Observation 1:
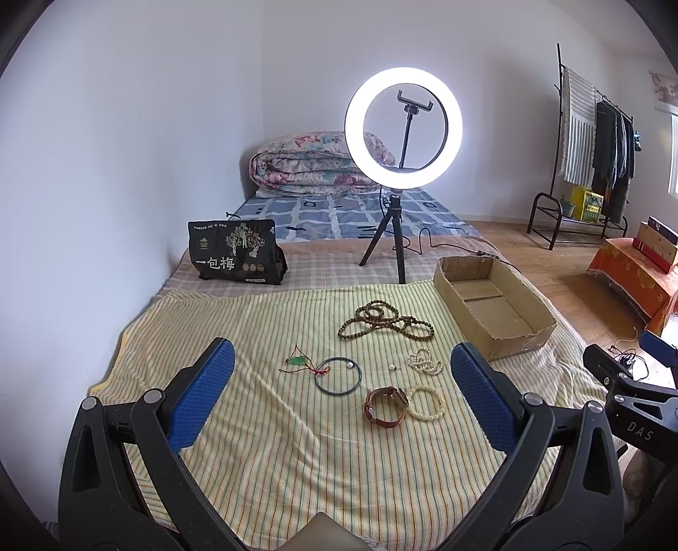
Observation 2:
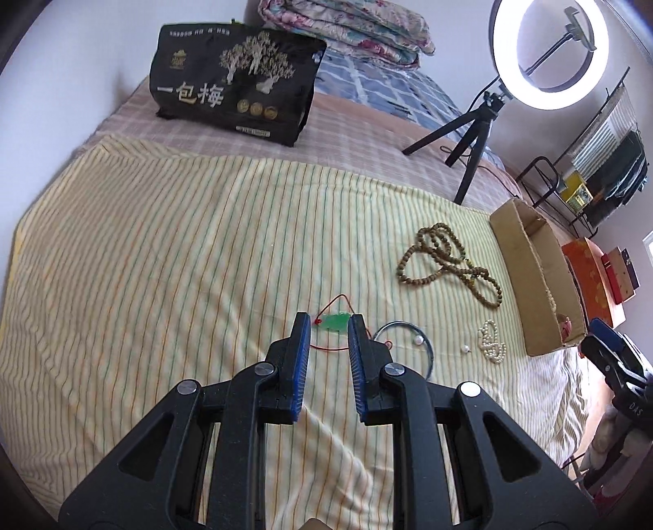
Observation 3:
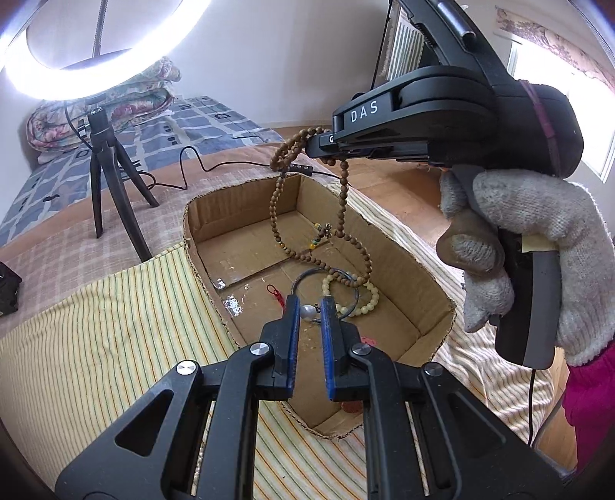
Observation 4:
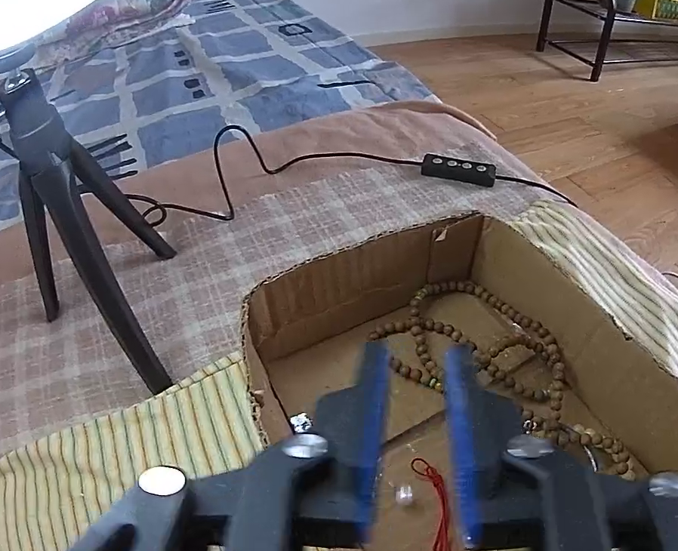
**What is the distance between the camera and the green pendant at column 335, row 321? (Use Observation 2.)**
205 mm

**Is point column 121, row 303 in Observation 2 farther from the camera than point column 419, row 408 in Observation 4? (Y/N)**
N

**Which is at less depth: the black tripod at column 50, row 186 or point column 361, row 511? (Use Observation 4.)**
point column 361, row 511

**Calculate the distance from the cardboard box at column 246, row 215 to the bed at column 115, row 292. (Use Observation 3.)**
194 mm

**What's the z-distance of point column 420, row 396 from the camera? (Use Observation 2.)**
63 mm

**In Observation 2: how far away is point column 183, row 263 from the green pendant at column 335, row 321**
136 mm

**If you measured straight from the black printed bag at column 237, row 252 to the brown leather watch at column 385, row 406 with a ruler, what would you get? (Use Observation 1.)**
438 mm

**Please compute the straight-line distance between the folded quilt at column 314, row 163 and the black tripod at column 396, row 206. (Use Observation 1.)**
830 mm

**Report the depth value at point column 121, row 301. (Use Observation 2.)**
148 mm

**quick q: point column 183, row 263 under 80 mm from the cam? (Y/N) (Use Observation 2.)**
N

